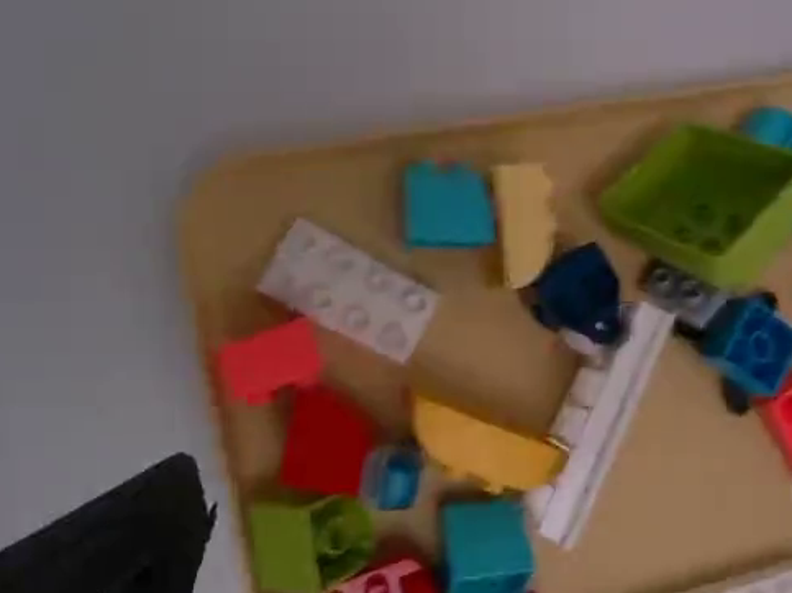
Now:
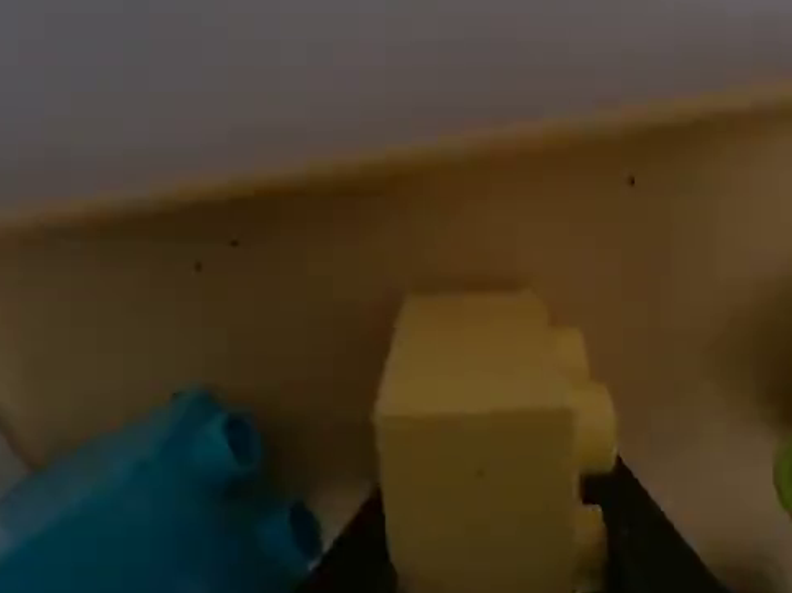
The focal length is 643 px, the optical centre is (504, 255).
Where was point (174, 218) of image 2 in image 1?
[404, 148]
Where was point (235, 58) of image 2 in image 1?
[422, 102]
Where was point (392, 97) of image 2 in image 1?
[469, 114]
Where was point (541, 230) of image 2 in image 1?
[519, 154]
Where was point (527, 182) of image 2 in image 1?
[513, 138]
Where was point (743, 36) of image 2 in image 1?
[573, 99]
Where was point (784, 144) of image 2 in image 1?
[590, 129]
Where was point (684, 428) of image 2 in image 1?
[572, 225]
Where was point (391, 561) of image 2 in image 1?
on the gripper
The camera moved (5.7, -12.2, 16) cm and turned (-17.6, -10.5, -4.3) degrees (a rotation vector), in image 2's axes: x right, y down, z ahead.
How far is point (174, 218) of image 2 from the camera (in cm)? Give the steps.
Same point in image 1: (404, 148)
Lens distortion: small
With the camera's turn undone = (404, 148) rotated by (17.6, 10.5, 4.3) degrees = (536, -75)
Parallax in x = 536 - 174 = 362 px
Pixels from centre = 536 - 504 = 32 px
Depth = (focal length * move right - pixels from centre * move ahead) / parallax = (643 * 5.7 - 32 * 16) / 362 = (3665.1 - 512) / 362 = 3153.1 / 362 = 8.7 cm
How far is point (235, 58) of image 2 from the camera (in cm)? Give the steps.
Same point in image 1: (422, 102)
Lens distortion: small
With the camera's turn undone = (422, 102) rotated by (17.6, 10.5, 4.3) degrees = (559, -132)
Parallax in x = 559 - 235 = 324 px
Pixels from centre = 559 - 504 = 55 px
Depth = (focal length * move right - pixels from centre * move ahead) / parallax = (643 * 5.7 - 55 * 16) / 324 = (3665.1 - 880) / 324 = 2785.1 / 324 = 8.6 cm
